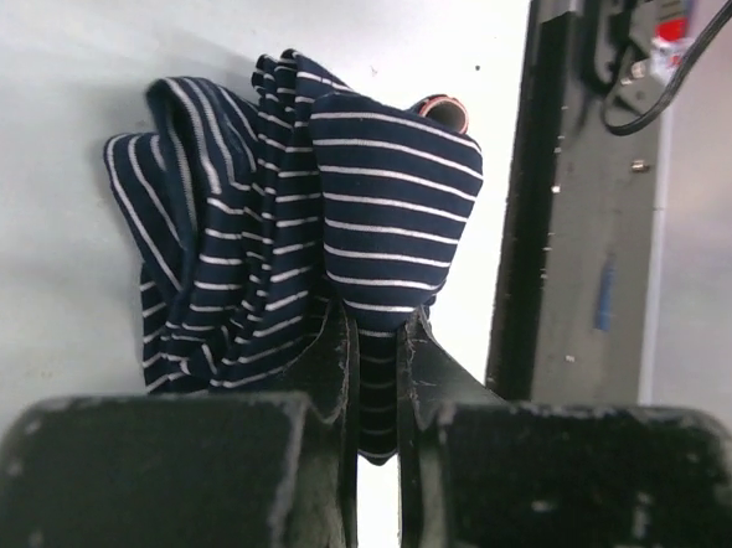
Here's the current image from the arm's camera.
Which direction and how far sideways to align the fingertips with the cloth at 309,195 (cm)? Just the number. Count right as positive.
Answer: -1.8
if the hand moves 2.3 centimeters straight ahead, does it still fall short of the cloth at 309,195
True or false?
Answer: false
